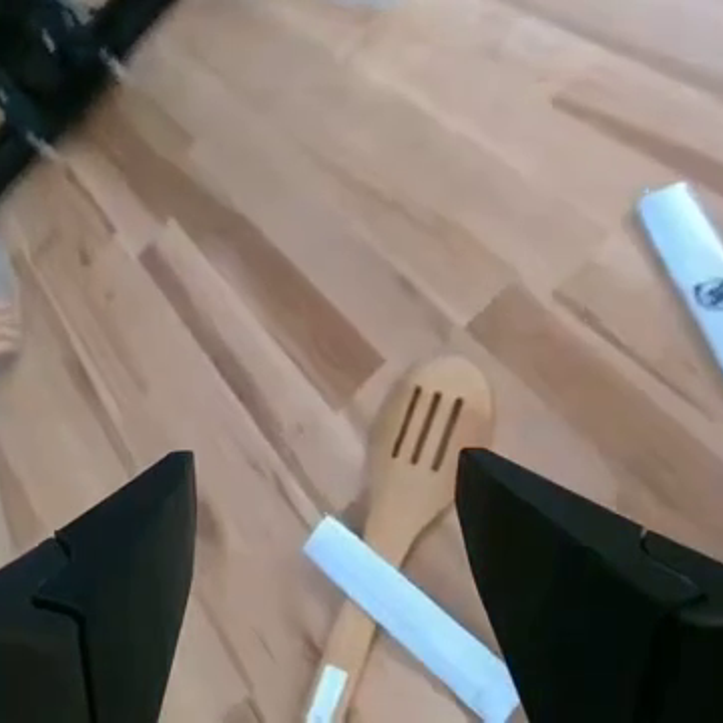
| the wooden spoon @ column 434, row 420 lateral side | right |
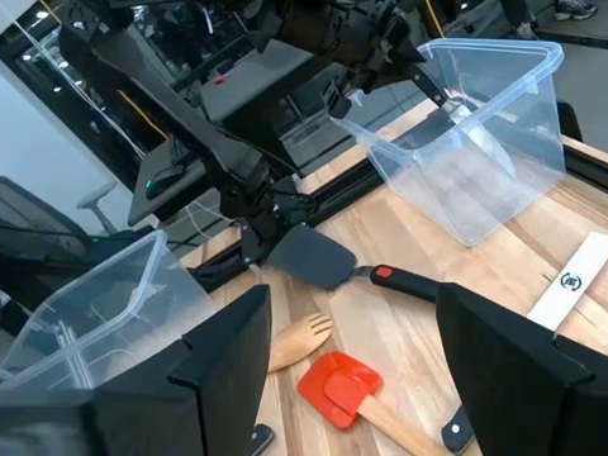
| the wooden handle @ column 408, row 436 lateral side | right |
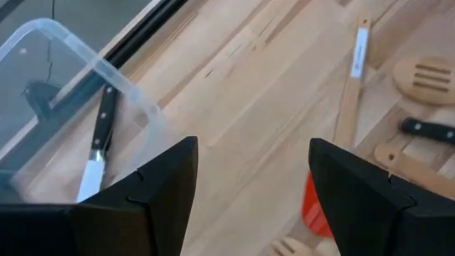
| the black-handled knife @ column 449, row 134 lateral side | right |
